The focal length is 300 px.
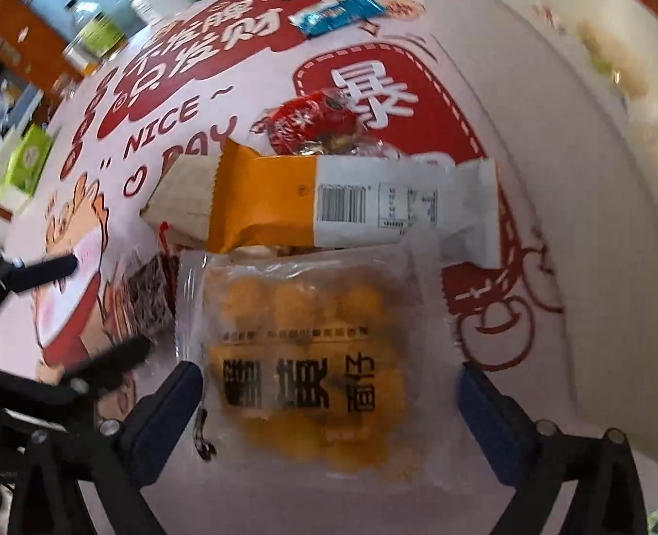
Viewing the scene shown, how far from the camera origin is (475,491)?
0.095 metres

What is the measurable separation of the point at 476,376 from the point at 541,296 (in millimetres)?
59

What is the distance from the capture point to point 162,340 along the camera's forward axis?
0.494 ft

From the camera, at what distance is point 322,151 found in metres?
0.134

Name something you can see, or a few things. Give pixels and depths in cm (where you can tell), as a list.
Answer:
- green box [28,160]
- red wrapped snack [307,122]: 13.0 cm

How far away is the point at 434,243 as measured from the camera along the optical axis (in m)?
0.111

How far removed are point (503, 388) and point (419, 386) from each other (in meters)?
0.050

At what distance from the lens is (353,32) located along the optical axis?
19.1 cm

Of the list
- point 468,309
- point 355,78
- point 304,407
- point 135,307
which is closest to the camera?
point 304,407

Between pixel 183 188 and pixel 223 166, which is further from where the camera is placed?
pixel 183 188

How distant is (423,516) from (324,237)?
0.450 ft

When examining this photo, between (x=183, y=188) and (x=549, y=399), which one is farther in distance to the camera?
(x=183, y=188)

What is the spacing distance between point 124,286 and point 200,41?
0.306 m

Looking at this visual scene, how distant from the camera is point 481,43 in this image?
15.6 centimetres

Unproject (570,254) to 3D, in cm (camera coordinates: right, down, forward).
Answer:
(11.8, -0.7, 11.0)

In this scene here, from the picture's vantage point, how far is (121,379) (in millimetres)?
103

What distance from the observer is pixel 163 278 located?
133 mm

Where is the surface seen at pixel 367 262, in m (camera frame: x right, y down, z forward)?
(0.013, -0.002, 0.103)
